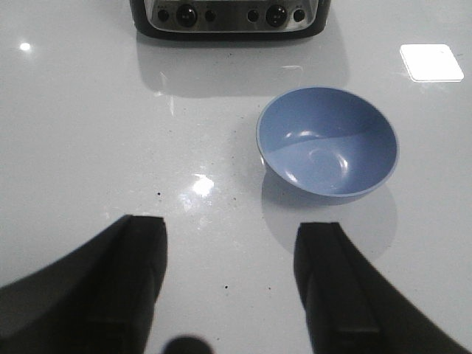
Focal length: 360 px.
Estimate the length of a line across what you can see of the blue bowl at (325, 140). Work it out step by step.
True size ≈ 13.3 cm
Edge pixels: (270, 102), (383, 182)
Apparent size = √((383 − 270)² + (182 − 102)²) = 138 px
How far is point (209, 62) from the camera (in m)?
0.489
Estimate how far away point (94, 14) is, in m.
0.547
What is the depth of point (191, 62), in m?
0.488
